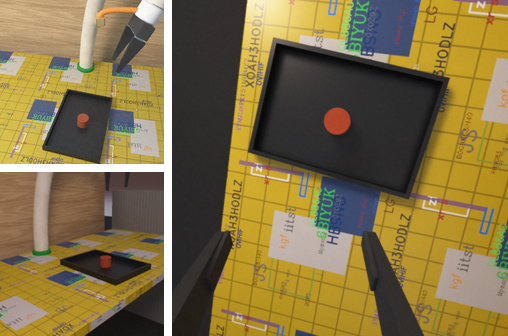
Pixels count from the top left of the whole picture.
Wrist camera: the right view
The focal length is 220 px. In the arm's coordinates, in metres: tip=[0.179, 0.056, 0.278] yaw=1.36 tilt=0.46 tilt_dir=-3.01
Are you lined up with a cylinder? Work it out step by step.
Cylinder: pixel (337, 121)
Going straight down, the gripper lands at: (336, 172)
Error right in the image ≈ 0.002 m
Error up in the image ≈ 0.087 m
Image right, in the arm's axes = (cos(yaw), sin(yaw)) = (cos(1.36), sin(1.36)) = (0.209, 0.978)
Image up, in the arm's axes = (-sin(yaw), cos(yaw)) = (-0.978, 0.209)
Move = error right × image right + error up × image up = 0.002 × (0.209, 0.978) + 0.087 × (-0.978, 0.209) = (-0.085, 0.020) m
Target = tip + move = (0.179, 0.056) + (-0.085, 0.020) = (0.094, 0.076) m
Distance to move = √((-0.085)² + 0.020²) = 0.087 m
Lined up (within 0.02 m)? 0.087 ≥ 0.02, so no
